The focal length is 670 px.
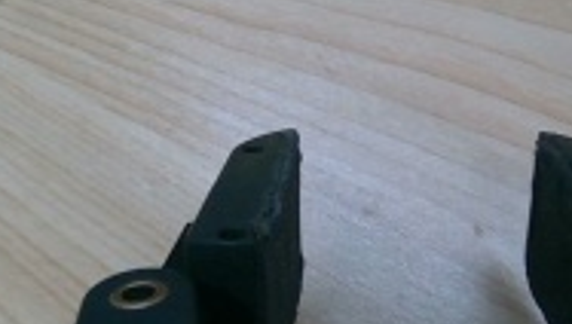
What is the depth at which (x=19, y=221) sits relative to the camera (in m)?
0.130

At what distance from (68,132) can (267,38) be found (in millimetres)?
46

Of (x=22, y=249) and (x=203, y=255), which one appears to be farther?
(x=22, y=249)

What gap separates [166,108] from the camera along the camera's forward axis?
0.141 metres

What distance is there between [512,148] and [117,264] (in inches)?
3.03

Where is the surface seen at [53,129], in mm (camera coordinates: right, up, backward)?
(-46, 6, -141)

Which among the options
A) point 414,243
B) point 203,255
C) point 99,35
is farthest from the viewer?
point 99,35

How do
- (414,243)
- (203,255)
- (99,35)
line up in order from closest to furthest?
(203,255) → (414,243) → (99,35)

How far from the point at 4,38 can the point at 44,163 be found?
0.122ft

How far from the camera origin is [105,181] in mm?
133

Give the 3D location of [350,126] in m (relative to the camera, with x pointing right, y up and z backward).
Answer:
(0.013, 0.007, -0.133)

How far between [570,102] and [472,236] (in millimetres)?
38

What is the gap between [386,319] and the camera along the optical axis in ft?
0.366

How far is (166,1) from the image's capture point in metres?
0.157

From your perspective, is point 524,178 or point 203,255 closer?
point 203,255

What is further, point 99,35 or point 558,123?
point 99,35

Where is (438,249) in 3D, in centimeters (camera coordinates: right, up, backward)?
(2.8, -1.6, -11.7)

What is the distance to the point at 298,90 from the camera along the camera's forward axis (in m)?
0.139

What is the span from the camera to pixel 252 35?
0.149 m

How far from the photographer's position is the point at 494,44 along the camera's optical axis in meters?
0.140

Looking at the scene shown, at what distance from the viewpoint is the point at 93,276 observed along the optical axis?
0.122 meters
